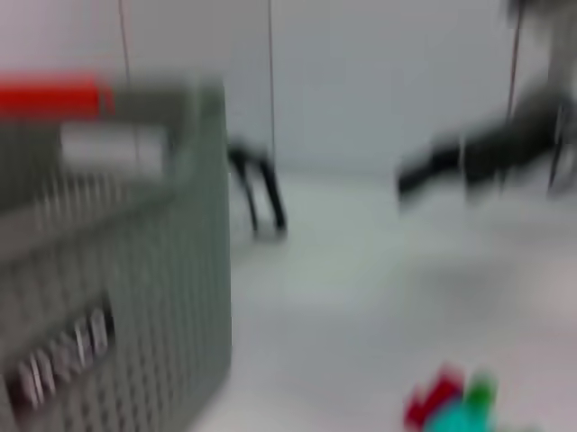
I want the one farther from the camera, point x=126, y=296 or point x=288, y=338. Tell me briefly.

point x=288, y=338

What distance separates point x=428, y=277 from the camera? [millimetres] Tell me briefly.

About 659 mm from the camera.

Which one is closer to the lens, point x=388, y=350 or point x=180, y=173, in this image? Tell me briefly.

Point x=180, y=173.

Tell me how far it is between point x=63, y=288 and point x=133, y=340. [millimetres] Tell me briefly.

The distance is about 59 mm.

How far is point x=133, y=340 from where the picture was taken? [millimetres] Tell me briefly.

Roughly 269 mm.

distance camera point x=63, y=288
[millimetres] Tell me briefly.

It's about 222 mm away.

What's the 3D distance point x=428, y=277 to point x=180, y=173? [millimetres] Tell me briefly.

approx 446 mm

